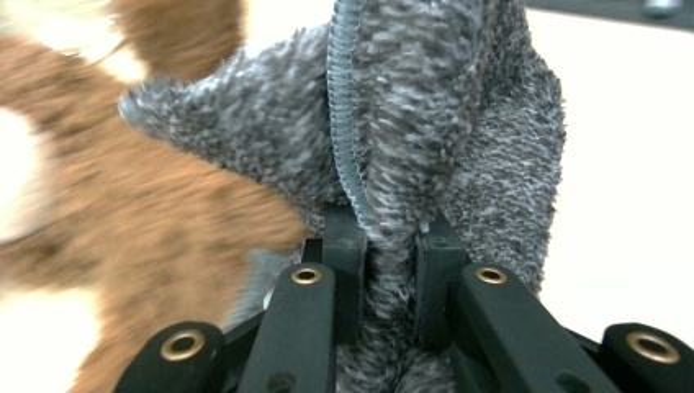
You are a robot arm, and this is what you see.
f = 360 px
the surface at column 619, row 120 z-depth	11in.
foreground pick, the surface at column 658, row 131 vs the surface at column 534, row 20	The surface at column 658, row 131.
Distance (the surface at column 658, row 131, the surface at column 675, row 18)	6in.
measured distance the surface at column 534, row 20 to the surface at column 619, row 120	5in.
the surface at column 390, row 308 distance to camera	3in.
